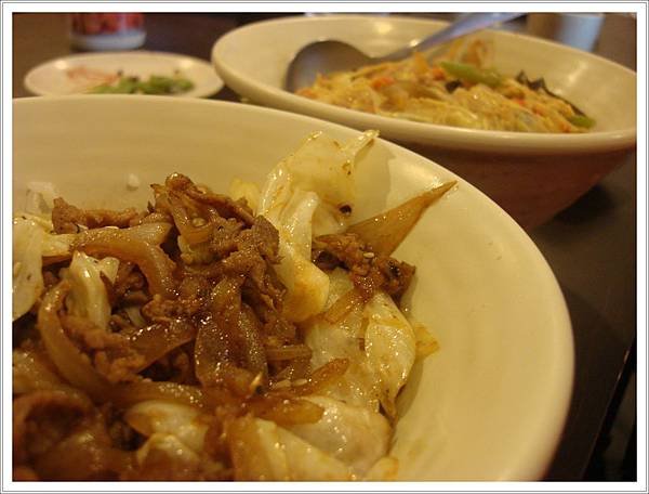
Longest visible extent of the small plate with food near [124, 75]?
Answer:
approximately 11cm
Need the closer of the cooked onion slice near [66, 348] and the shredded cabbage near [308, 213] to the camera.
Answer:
the cooked onion slice
